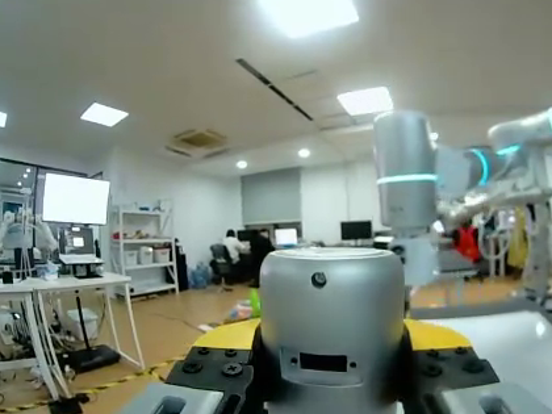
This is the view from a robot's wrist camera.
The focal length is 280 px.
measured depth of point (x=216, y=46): 86.5in
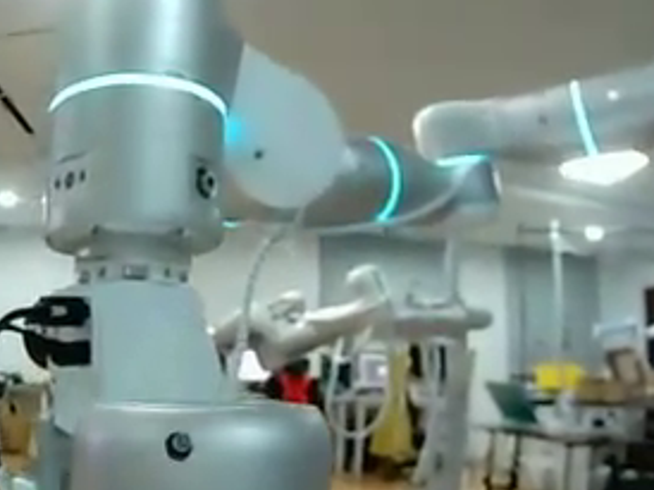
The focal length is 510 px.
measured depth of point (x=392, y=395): 164.9in
